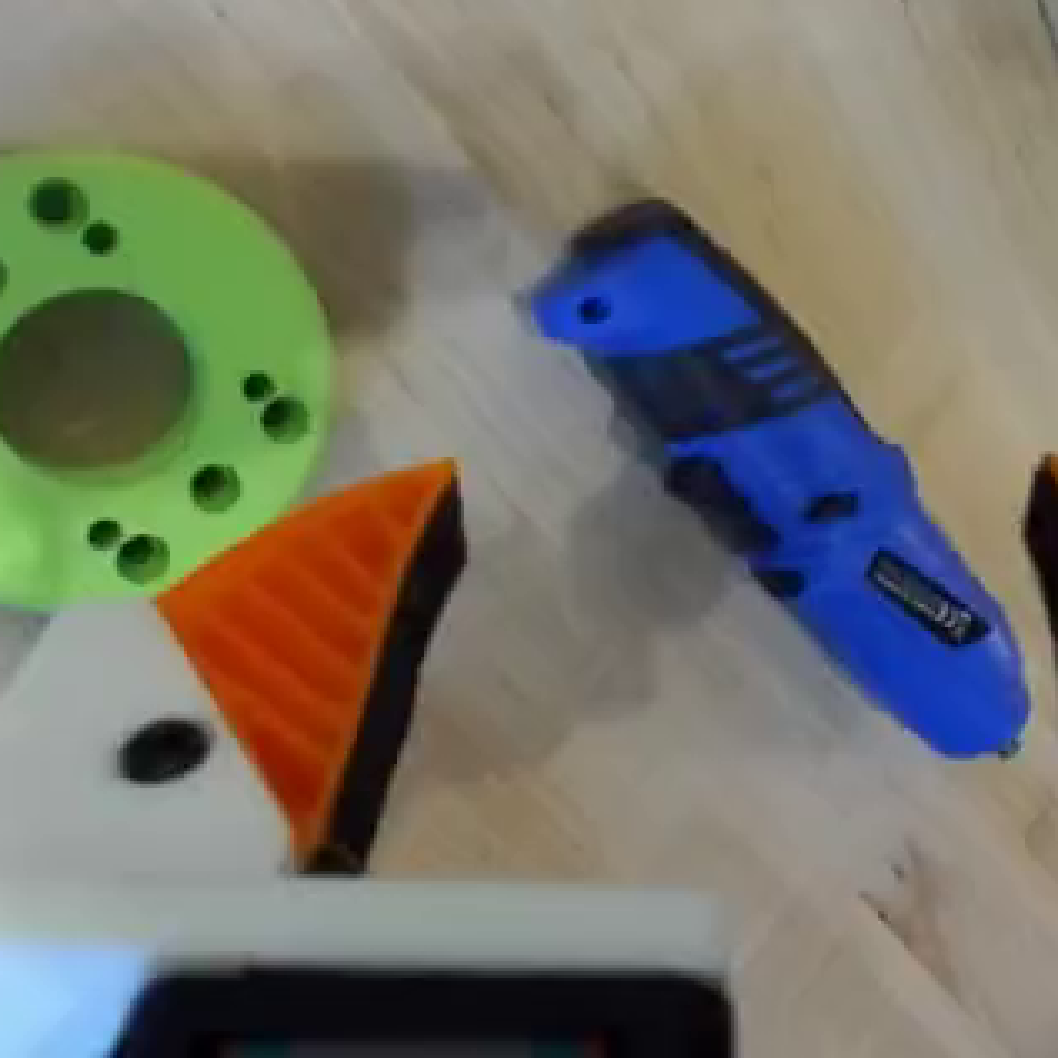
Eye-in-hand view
To grasp the screwdriver at (785, 525), the gripper must open about 0.046 metres.
Going straight from the screwdriver at (785, 525) to the green disc at (75, 375) covers 0.164 metres.
Between the screwdriver at (785, 525) and the green disc at (75, 375), the one more in the foreground is the green disc.
